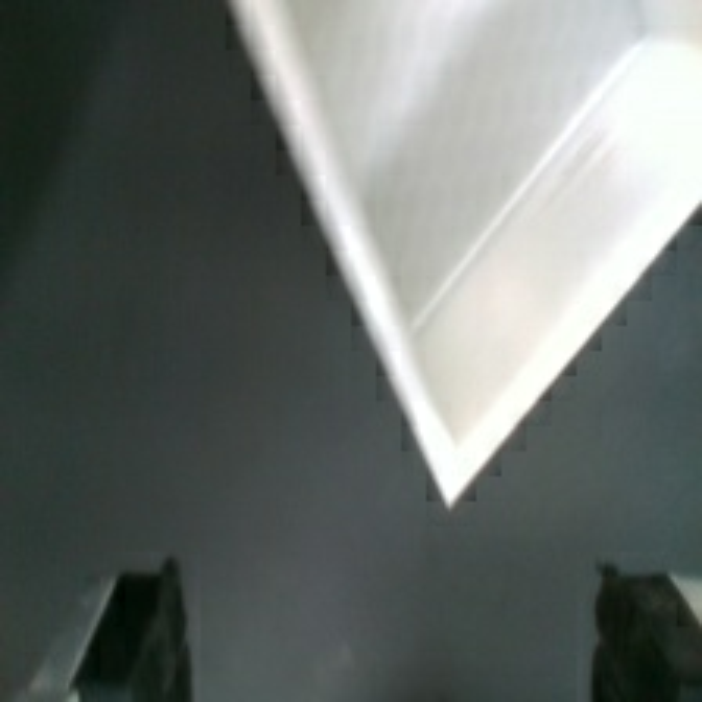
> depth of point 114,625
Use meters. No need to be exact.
0.07 m
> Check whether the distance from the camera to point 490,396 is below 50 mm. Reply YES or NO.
NO
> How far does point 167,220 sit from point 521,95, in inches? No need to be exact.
4 in
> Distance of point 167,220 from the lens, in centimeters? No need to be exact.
13 cm
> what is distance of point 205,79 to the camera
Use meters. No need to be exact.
0.12 m
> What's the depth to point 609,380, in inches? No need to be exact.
6 in
